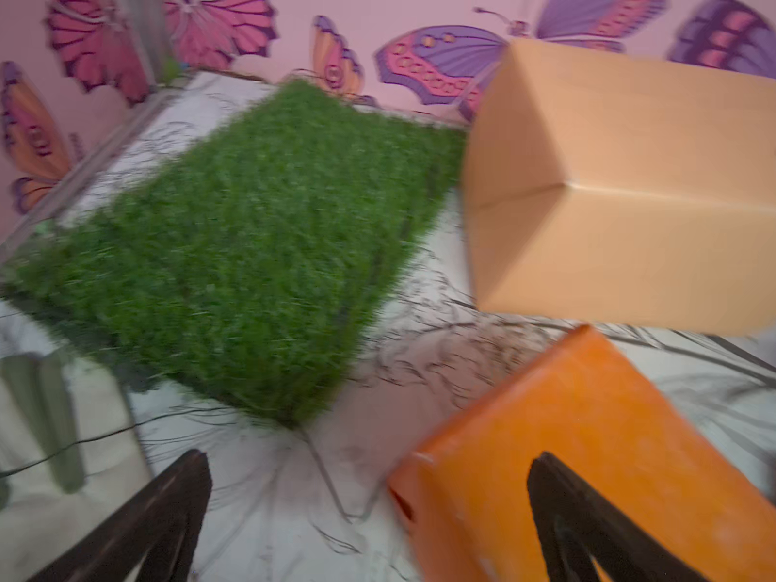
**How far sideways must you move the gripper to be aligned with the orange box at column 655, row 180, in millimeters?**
Right: 160 mm.

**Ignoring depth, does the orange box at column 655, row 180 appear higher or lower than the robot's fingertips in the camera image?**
Higher.

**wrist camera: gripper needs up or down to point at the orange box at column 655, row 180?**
Up.

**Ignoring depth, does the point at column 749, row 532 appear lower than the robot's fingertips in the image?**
Yes.

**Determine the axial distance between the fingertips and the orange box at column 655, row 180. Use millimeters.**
Roughly 125 mm.

